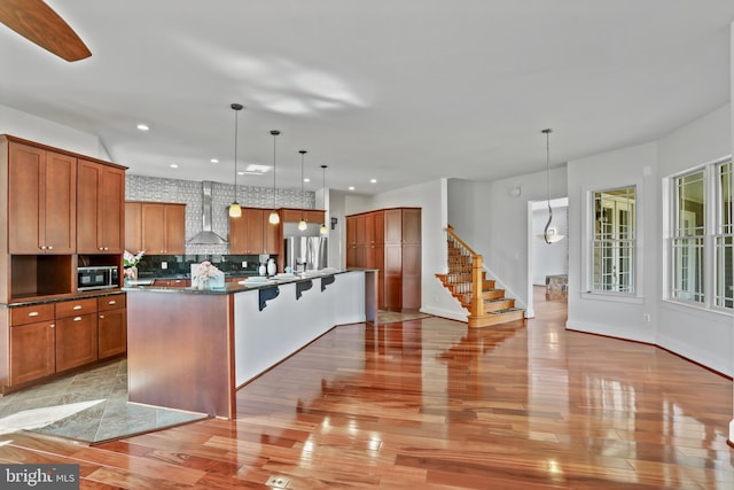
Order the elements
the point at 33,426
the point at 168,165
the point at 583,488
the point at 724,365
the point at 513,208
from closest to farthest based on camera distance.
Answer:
the point at 583,488 < the point at 33,426 < the point at 724,365 < the point at 168,165 < the point at 513,208

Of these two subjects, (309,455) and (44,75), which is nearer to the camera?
(309,455)

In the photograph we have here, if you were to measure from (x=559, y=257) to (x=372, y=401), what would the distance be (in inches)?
499

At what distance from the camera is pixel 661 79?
3.21 m

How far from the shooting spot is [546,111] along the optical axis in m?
3.91

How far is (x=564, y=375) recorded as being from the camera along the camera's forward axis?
3850mm

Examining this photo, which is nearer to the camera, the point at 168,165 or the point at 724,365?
the point at 724,365

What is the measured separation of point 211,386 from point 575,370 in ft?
12.2

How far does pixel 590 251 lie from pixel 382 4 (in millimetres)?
5408

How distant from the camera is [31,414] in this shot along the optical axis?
2.93 meters

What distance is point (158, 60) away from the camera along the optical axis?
2.79 meters

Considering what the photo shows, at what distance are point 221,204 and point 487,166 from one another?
551 centimetres

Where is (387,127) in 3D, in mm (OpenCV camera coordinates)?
(242, -1410, 4398)

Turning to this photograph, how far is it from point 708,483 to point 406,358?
9.18 ft

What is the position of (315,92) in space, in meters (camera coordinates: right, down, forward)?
(-0.47, -1.42, 3.39)

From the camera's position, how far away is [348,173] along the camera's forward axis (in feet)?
23.2

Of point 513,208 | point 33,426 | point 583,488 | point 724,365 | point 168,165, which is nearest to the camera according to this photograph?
point 583,488

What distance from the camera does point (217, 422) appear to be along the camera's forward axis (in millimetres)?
2822

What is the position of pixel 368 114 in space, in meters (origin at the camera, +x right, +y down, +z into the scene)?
(0.02, -1.41, 3.94)

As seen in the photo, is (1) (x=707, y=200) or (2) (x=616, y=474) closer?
(2) (x=616, y=474)

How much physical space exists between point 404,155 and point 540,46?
10.3 feet

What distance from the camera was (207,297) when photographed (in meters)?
2.96

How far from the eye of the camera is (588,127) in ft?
14.6
